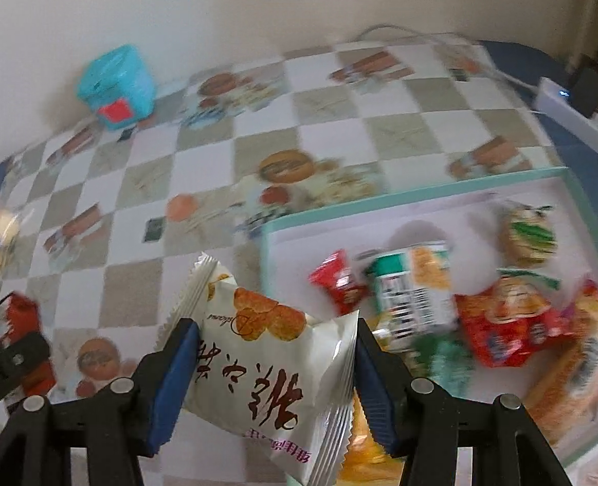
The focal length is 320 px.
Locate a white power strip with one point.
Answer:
[571,110]

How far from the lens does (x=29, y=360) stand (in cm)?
11.1

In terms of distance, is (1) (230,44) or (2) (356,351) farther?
(1) (230,44)

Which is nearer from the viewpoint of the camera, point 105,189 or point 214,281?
point 214,281

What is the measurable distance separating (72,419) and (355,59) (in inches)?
16.32

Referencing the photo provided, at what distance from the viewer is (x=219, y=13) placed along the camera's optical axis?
1.016ft

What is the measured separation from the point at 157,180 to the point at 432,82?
33.2 cm

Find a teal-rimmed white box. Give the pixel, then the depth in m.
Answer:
(416, 192), 0.224 m

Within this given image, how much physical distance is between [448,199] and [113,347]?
30.2 centimetres

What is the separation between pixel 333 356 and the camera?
0.103 meters

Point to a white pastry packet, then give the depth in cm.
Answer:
(267, 357), 10.5 cm

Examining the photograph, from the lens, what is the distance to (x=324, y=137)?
29.3 centimetres

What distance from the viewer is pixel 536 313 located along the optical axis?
15.4cm

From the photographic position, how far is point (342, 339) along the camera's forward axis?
0.348 feet

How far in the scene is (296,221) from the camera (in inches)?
8.97

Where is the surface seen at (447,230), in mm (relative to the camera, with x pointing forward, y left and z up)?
(234, -119, 10)

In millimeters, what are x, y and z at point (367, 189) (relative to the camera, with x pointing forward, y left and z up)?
(261, -58, 45)

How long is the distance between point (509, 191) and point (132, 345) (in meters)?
0.347

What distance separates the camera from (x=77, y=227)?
289 mm

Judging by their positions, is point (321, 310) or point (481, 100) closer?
point (321, 310)
